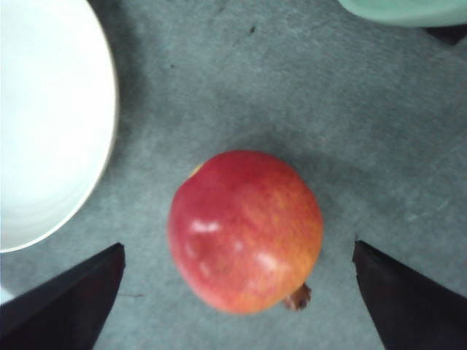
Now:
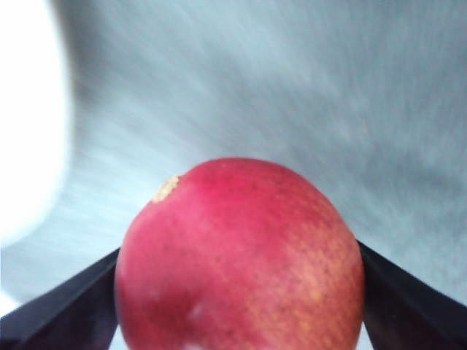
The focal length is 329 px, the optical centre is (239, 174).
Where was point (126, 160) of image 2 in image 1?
[154, 176]
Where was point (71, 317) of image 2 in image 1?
on the gripper
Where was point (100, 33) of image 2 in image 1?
[142, 88]
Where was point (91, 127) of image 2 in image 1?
[130, 152]
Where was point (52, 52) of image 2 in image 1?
[107, 101]
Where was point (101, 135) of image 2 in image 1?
[137, 158]
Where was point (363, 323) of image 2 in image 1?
on the gripper
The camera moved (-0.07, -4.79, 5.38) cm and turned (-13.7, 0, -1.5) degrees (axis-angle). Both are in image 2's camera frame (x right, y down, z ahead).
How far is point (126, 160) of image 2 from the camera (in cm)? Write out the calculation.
Match in image 1: (154, 176)
Lens distortion: small
With the camera's turn undone = (154, 176) rotated by (13.7, 0, 1.5) degrees = (153, 94)
Parallax in y = 94 - 160 = -66 px
Pixels from centre = 94 - 174 = -80 px
Depth = (focal length · move down - pixels from centre · move ahead) / parallax = (329 · (-4.79) - (-80) · 5.38) / (-66) = (-1575.91 - (-430.4)) / (-66) = -1145.51 / (-66) = 17.4 cm
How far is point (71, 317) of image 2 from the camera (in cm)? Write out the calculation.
Match in image 1: it moves with the camera, so can't triangulate
Estimated depth ≈ 6.9 cm
